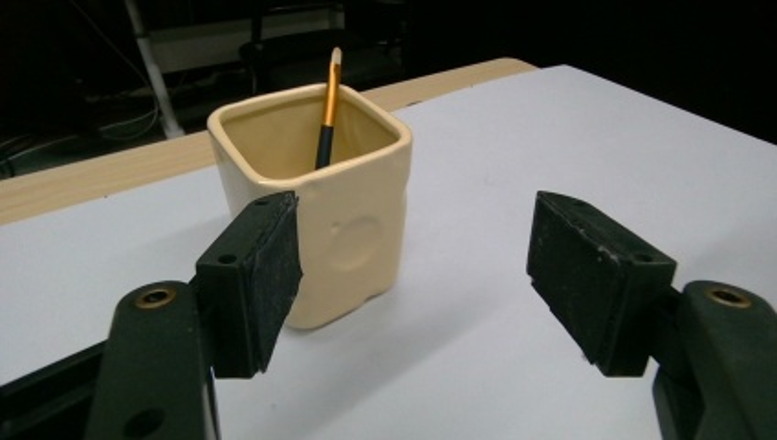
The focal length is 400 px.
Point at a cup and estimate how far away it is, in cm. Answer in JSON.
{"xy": [316, 206], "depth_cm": 17.0}
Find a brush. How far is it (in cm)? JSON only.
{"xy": [328, 110], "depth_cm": 22.2}
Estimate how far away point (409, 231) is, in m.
0.300
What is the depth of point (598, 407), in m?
0.206
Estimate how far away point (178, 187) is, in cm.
33.0
